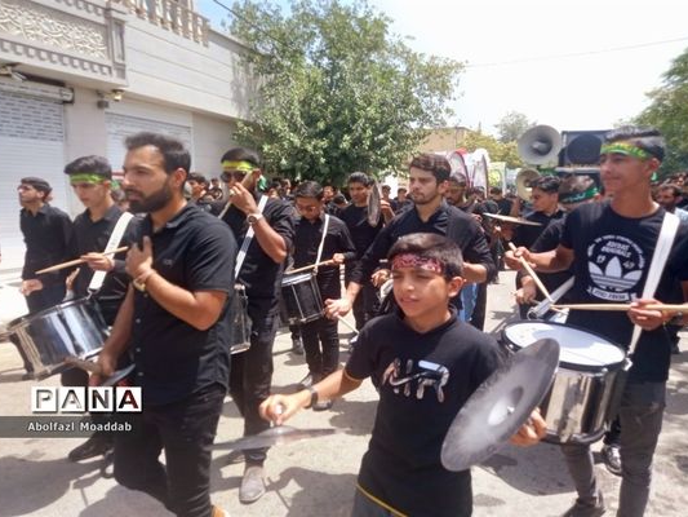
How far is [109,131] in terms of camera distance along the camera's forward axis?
1036 centimetres

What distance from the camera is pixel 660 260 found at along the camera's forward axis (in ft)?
7.58

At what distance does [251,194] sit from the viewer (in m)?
3.37

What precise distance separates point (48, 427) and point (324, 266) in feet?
9.43

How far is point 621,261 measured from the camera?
8.08 ft

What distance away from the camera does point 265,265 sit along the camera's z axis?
3459 mm

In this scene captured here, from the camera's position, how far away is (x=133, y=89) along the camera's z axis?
1048 cm

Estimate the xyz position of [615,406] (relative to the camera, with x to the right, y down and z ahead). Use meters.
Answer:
(1.21, 0.66, 2.20)

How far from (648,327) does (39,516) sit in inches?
141

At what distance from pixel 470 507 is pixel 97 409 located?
216 cm

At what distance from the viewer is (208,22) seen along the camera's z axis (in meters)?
13.0

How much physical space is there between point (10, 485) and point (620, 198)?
4205 mm

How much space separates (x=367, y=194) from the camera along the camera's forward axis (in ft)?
19.6

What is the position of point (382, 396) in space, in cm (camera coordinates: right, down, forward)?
(16, 56, 200)

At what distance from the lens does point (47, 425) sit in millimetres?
4224

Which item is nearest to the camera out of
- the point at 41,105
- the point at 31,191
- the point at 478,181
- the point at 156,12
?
the point at 31,191

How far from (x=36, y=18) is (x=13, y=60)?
1.00 m

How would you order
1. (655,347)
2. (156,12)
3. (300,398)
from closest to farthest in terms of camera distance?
1. (300,398)
2. (655,347)
3. (156,12)

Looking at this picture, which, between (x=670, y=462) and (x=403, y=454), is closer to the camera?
(x=403, y=454)

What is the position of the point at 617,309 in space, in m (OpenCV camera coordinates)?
(1.32, 0.25, 2.37)

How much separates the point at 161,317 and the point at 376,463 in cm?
112

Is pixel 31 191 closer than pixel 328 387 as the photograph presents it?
No

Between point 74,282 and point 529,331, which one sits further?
point 74,282
